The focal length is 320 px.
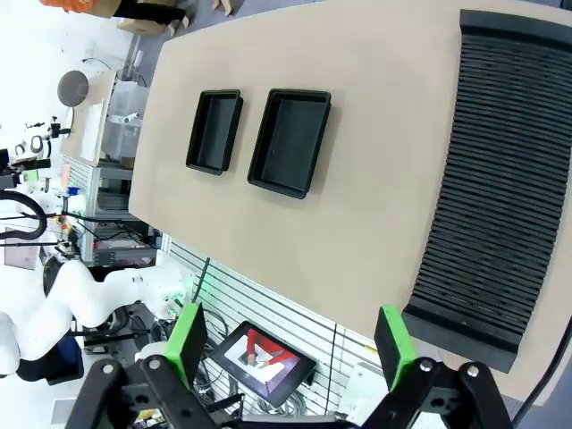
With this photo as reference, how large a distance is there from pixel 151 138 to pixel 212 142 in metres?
0.316

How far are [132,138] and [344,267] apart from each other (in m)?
1.915

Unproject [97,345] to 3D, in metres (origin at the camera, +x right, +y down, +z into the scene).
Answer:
(-1.792, 1.167, 2.526)

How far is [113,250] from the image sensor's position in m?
1.948

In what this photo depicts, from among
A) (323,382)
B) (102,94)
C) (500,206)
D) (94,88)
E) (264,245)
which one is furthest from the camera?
(94,88)

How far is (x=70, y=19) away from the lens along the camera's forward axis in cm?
229.0

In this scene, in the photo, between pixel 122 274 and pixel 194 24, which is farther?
pixel 194 24

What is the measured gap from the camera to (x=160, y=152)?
876mm

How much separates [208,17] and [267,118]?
7.313ft

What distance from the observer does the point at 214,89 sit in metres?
0.683

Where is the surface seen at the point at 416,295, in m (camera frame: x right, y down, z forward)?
(0.188, 0.103, 0.423)

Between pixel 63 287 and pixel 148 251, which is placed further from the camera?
pixel 148 251

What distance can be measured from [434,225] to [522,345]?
8.76 inches

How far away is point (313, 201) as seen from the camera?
0.559 meters

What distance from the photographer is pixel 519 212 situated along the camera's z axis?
0.337 metres

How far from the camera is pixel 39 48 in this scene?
7.048 feet

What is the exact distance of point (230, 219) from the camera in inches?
27.16

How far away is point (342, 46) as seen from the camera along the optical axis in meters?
0.517

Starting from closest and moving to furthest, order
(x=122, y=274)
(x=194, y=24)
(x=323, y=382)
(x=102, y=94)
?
(x=323, y=382), (x=122, y=274), (x=102, y=94), (x=194, y=24)

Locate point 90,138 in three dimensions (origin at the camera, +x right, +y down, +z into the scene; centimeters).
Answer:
(-121.0, -52.8, 167.9)

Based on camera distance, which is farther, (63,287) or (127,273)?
(127,273)

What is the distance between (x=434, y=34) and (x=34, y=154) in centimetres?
202.8

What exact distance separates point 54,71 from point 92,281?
2938 mm
